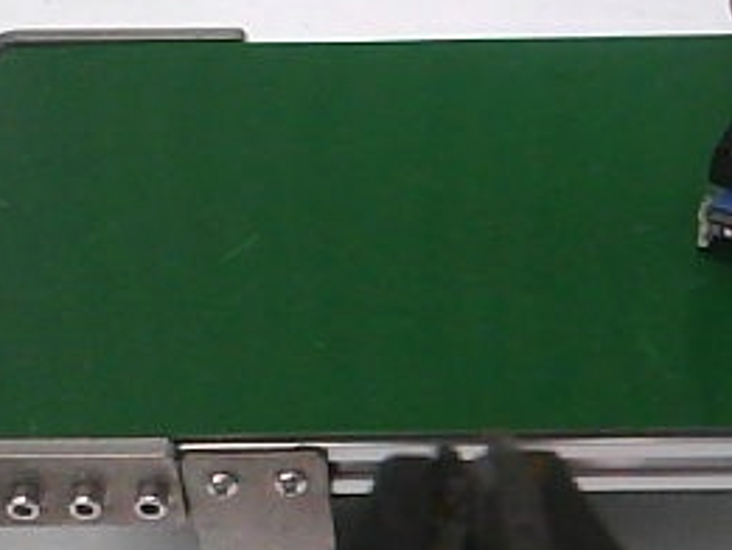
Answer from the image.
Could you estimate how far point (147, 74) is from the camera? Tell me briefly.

Measured from the camera, point (147, 74) is 41.4 centimeters away.

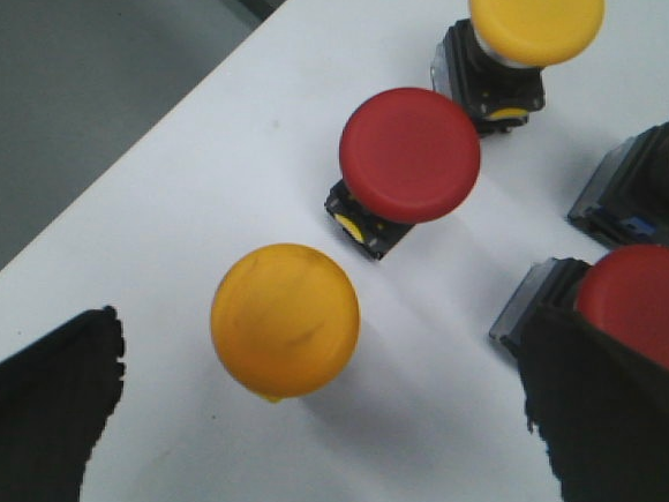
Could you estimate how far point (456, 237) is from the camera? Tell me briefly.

Measured from the camera, point (456, 237) is 22.4 centimeters away.

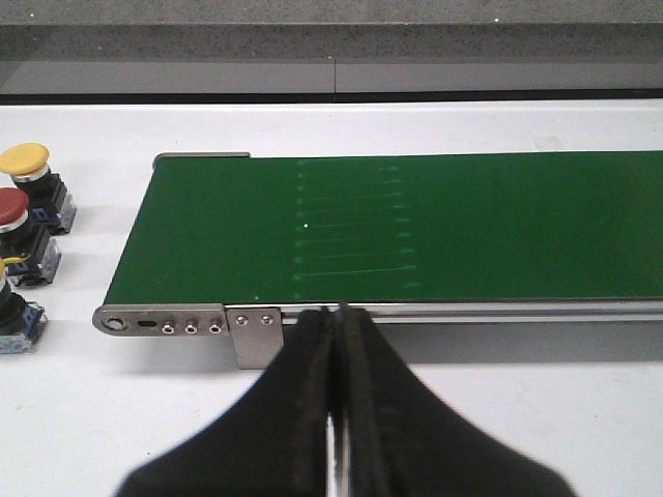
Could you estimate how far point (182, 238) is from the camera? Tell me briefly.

Measured from the camera, point (182, 238) is 35.7 centimeters away.

